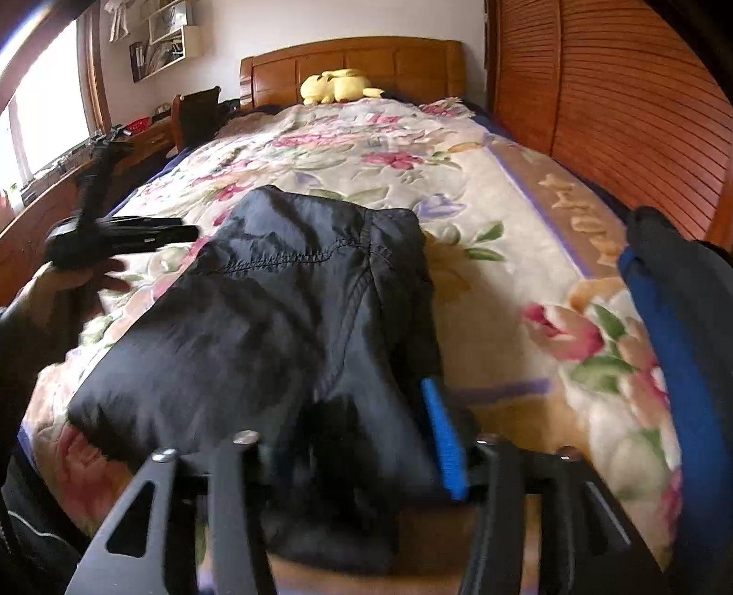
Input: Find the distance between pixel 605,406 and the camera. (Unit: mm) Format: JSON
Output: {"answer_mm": 151}
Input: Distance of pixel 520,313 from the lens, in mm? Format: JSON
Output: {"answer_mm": 252}
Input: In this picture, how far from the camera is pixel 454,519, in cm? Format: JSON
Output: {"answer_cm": 13}
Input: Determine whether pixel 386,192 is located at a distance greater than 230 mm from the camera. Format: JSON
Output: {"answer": true}
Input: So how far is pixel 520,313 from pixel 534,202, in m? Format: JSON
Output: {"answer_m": 0.26}
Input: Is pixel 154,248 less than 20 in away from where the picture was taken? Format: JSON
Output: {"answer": true}
